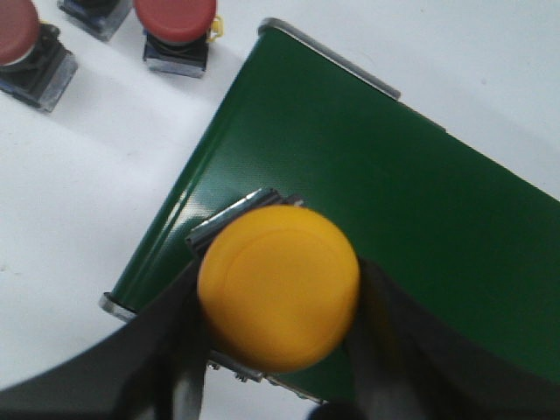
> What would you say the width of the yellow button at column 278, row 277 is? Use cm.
4.0 centimetres
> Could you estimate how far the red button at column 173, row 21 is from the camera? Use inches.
7.9 inches
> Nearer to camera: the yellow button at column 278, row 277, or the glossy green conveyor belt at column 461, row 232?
The yellow button
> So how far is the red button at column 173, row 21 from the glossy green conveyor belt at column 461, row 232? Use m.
0.180 metres
